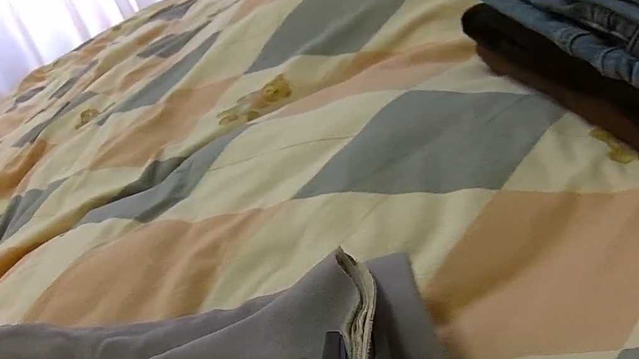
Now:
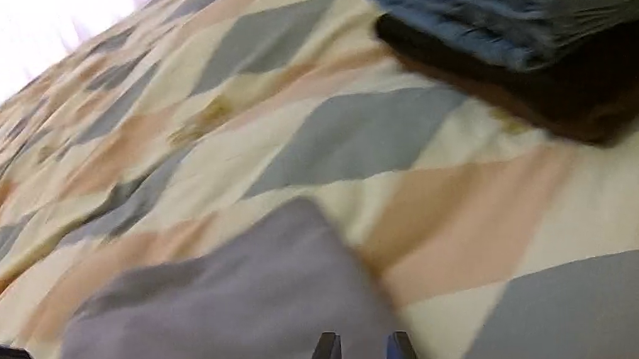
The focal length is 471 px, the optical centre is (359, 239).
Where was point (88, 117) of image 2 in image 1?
[136, 84]
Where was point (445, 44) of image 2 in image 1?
[557, 45]
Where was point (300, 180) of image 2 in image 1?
[367, 185]
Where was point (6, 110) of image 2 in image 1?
[57, 68]
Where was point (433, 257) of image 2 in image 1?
[523, 305]
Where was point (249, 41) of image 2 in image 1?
[320, 19]
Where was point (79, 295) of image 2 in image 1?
[92, 284]
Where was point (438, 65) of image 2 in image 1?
[537, 69]
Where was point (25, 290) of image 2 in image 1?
[37, 266]
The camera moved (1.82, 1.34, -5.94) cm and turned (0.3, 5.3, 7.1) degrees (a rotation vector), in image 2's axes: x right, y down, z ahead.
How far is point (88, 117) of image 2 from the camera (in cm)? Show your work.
Match in image 1: (136, 84)
Lens distortion: too large to triangulate
Estimated depth ~ 69.1 cm
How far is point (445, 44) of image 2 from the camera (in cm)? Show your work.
Match in image 1: (557, 45)
Lens distortion: too large to triangulate
Estimated depth ~ 35.8 cm
